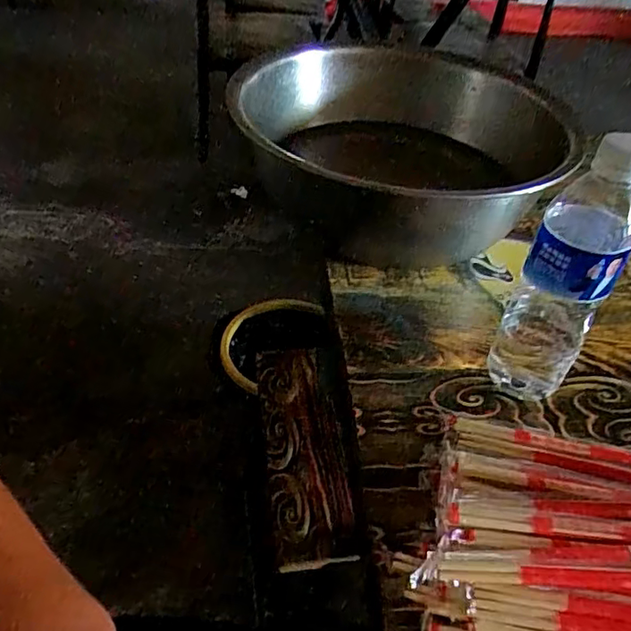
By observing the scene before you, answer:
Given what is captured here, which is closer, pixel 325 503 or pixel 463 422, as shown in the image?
pixel 463 422

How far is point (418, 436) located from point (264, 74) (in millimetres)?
444

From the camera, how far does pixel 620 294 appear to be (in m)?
0.604

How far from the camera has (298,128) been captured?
2.419 feet

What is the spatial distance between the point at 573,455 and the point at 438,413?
10.8cm

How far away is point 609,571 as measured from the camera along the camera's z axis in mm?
350

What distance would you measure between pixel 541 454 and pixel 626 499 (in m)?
0.065

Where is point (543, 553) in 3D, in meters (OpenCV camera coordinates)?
(0.143, 0.149, 0.356)

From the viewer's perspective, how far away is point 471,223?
1.793 ft

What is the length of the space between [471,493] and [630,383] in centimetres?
22.5

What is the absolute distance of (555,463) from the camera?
17.12 inches

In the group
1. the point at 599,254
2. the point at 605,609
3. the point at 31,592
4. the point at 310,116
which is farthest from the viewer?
the point at 310,116

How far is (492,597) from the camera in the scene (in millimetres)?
349

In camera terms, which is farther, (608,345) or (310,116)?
(310,116)

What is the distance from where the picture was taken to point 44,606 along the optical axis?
287mm

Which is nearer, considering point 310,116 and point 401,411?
point 401,411

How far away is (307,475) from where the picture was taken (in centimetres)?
74.0

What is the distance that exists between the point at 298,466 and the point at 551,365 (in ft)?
1.262

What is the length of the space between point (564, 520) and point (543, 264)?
0.177 meters

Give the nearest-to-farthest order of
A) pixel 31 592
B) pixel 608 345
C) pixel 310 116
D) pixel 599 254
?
pixel 31 592 < pixel 599 254 < pixel 608 345 < pixel 310 116

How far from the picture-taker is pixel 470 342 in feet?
1.784

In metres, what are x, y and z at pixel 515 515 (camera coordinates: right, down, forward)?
(0.133, 0.133, 0.379)

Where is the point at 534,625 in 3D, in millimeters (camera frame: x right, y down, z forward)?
(132, 187, 344)
